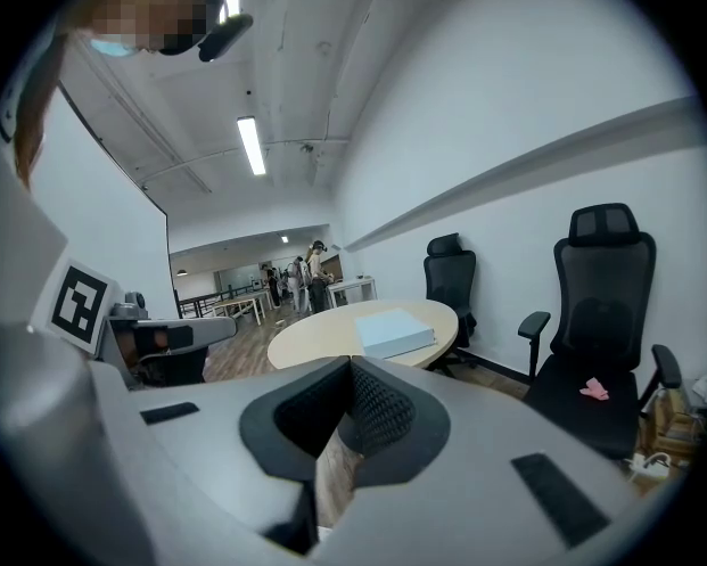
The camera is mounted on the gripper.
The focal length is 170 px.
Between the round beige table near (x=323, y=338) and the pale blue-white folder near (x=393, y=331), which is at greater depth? The round beige table is further.
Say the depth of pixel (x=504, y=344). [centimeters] Approximately 99.4 cm.
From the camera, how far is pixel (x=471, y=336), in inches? It's about 50.7 in away.
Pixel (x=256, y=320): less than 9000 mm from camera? yes
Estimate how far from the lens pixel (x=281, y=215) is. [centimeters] 345.5 cm from the camera.
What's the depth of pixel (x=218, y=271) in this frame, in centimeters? It's roughly 420.3 cm from the lens.
